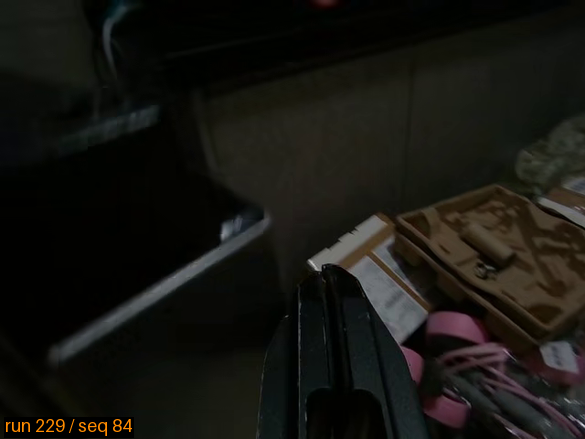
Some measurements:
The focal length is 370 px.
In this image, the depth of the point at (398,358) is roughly 7.4 cm.
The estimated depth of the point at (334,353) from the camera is 7.7 cm.
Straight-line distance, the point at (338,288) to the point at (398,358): 2.1 cm.
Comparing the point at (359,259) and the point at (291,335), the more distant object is the point at (359,259).
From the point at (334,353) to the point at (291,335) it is 1.0 cm.
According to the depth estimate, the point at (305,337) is 7.5 cm from the camera.
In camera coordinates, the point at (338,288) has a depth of 8.8 cm.
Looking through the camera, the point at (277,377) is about 6.9 cm away.
